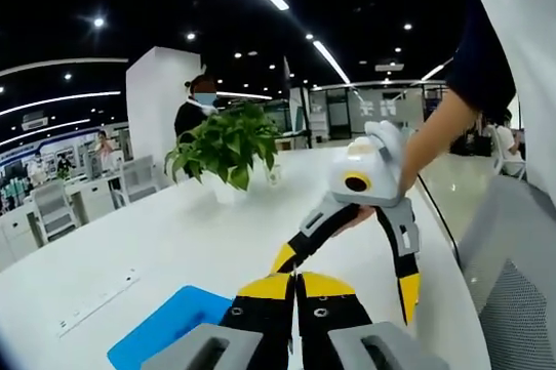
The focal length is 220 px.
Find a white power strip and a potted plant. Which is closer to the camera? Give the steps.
White power strip: at (130, 275), depth ≈ 31.9 cm
Potted plant: at (238, 134), depth ≈ 58.2 cm
Depths: 31.9 < 58.2
Closer to the camera: white power strip
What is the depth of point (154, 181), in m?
2.233
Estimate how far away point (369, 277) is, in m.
0.298
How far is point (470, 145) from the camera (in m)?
3.976
